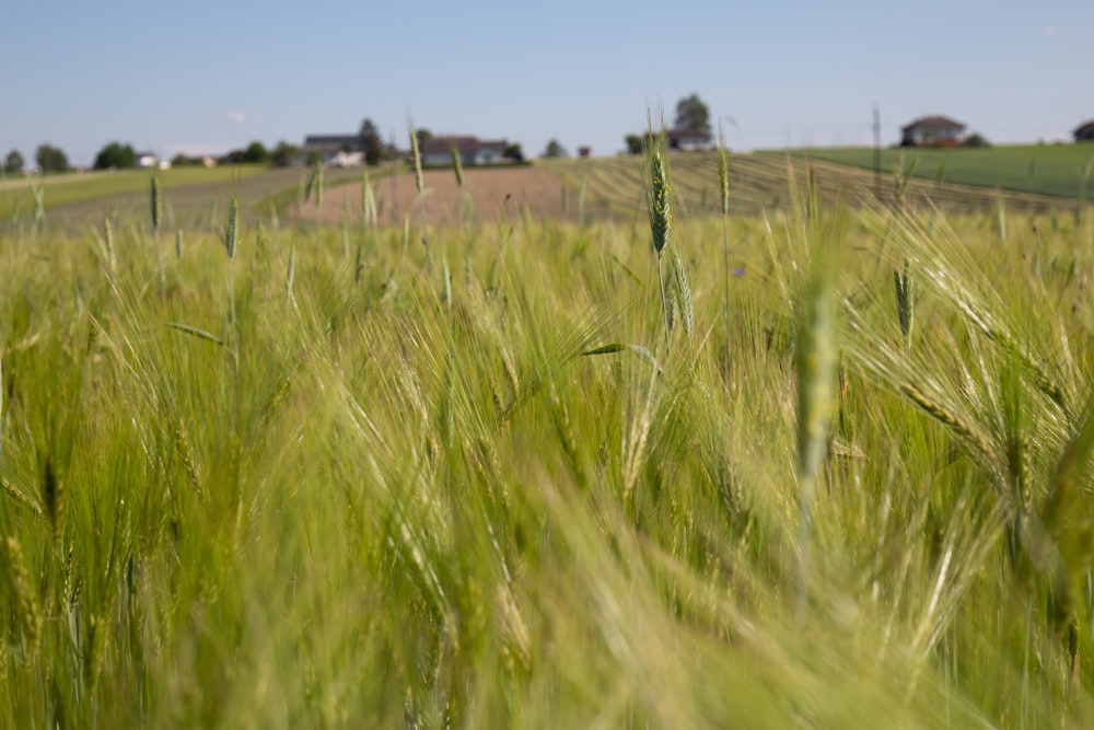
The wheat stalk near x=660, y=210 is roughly 1.6 centimetres across.
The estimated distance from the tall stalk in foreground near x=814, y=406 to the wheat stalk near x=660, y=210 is 20.6 centimetres.
